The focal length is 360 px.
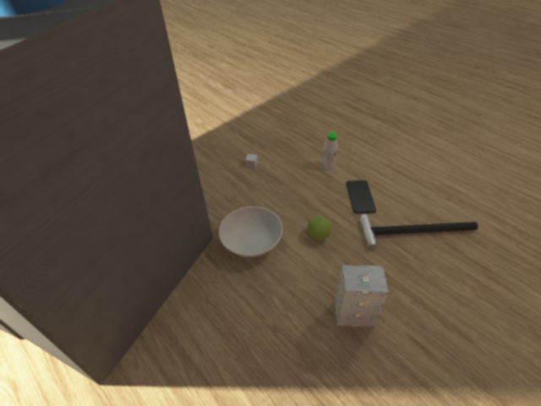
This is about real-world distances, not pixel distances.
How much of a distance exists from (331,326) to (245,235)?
1.150 ft

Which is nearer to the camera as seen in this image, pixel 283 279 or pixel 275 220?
pixel 283 279

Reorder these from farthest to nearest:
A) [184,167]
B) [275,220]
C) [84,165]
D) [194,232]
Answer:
[275,220] > [194,232] > [184,167] > [84,165]

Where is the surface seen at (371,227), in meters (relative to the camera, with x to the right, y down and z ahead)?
(0.288, 0.071, 1.014)

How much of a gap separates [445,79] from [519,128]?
0.430m

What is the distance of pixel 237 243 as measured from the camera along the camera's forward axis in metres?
1.014

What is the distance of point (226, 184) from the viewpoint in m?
1.194

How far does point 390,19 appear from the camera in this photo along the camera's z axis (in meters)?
2.211

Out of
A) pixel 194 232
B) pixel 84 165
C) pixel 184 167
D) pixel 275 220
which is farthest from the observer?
pixel 275 220

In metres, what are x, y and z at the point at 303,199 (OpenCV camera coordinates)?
(0.104, -0.012, 1.137)

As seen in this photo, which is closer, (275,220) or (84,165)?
(84,165)

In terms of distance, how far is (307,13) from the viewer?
2323 mm

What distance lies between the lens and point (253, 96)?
5.253 ft

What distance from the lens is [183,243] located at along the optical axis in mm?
894

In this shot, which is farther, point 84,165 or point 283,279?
point 283,279

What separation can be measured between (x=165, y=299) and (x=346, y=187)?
65.2cm

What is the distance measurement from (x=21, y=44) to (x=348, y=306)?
28.08 inches

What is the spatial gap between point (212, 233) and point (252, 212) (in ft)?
0.431

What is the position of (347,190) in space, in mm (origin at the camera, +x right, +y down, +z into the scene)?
(251, -40, 1157)

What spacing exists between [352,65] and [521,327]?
1.382 metres

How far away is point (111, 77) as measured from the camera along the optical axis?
547 mm

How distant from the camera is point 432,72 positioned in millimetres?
1715

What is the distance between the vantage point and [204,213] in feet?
3.106
